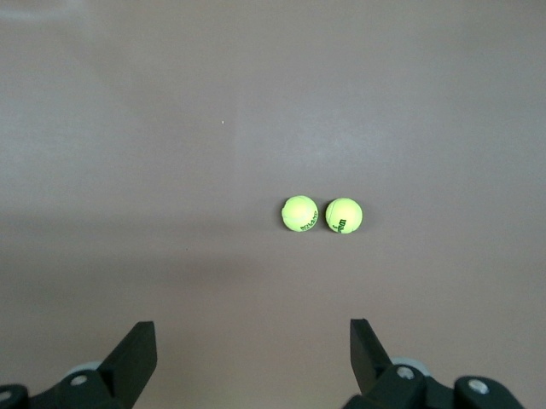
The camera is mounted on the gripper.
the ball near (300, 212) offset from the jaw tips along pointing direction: 42.9 cm
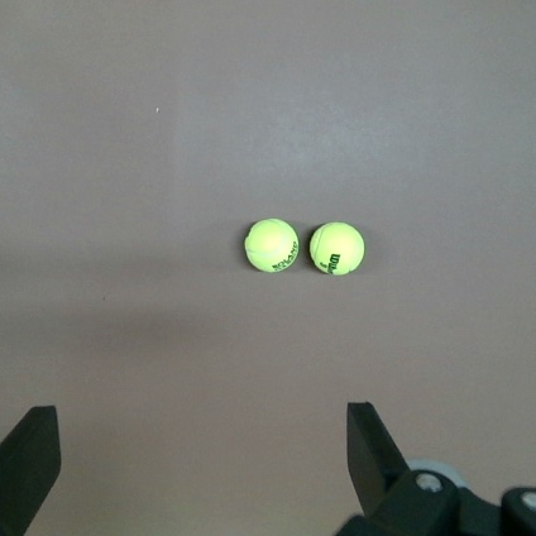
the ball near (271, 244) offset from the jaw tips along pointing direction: 42.9 cm
